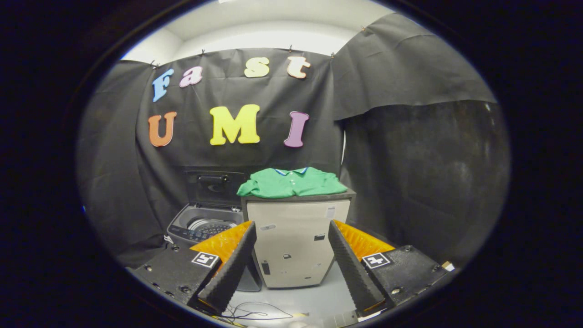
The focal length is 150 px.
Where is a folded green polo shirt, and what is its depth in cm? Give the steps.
Location: (292, 183)
Endpoints: (241, 184), (339, 181)
Size in pixels = sqrt((339 - 241)^2 + (184 - 181)^2) = 98 px
Real size: about 35.9 cm
Distance = focal length * real size / size in pixels = 150 * 35.9 / 98 = 54.9 cm
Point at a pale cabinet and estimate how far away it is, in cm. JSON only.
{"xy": [296, 241], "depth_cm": 49.6}
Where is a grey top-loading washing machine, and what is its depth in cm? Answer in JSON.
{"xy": [200, 227], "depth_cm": 67.3}
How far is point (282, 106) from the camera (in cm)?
98.3
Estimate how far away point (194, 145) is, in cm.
91.0
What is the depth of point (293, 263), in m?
0.54
